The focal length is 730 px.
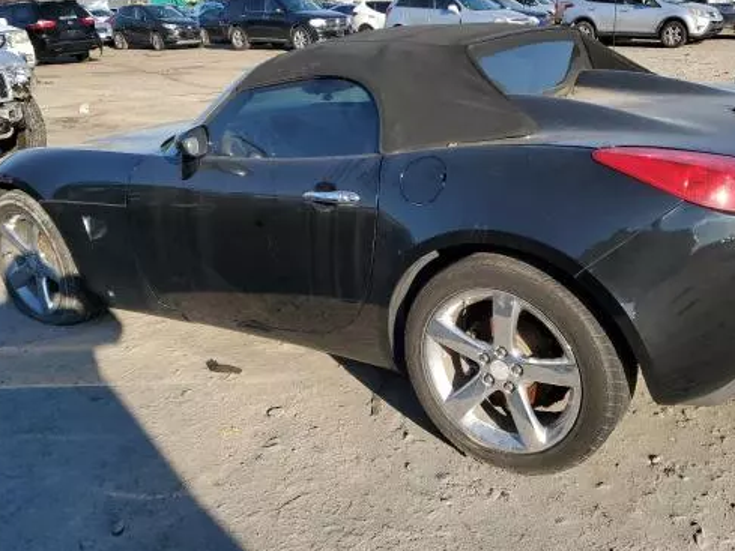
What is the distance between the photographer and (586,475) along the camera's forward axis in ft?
8.25

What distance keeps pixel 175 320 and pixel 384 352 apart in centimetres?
145

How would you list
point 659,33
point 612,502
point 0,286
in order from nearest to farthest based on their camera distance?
point 612,502
point 0,286
point 659,33

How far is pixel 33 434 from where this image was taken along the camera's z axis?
302 centimetres

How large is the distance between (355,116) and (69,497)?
169 centimetres

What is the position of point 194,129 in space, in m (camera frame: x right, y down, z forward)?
(-0.74, -0.62, 3.16)

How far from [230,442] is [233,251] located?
76cm

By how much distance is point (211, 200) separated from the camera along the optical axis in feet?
10.0

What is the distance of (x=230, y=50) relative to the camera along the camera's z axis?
956 inches

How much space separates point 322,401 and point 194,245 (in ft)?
2.82

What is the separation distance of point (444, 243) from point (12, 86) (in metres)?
6.70

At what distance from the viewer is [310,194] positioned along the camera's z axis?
8.94 ft

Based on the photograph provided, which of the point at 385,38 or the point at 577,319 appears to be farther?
the point at 385,38

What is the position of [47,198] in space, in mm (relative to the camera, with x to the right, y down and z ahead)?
(-1591, -385, 3731)

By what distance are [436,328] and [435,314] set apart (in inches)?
2.0

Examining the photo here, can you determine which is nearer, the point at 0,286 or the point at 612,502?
the point at 612,502

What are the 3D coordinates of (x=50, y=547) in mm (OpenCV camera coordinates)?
(-994, 854, 2396)

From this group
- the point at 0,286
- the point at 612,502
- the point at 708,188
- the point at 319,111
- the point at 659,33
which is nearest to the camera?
the point at 708,188

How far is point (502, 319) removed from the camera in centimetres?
239

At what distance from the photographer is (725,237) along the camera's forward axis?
2004mm

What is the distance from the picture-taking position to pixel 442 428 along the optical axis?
2.68 metres

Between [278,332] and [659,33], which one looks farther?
[659,33]

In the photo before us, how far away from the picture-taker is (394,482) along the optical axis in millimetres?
2583
